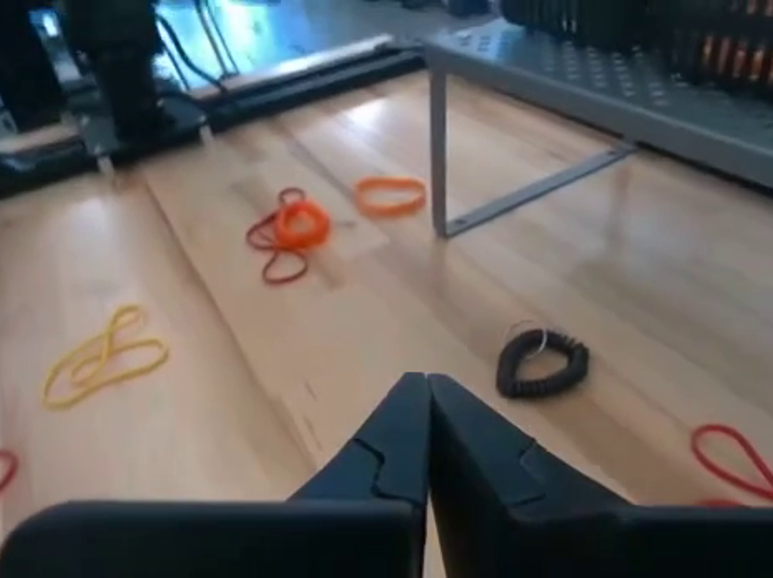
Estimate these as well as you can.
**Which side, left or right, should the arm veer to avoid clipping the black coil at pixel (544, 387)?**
Left

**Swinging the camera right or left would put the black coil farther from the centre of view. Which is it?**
Left

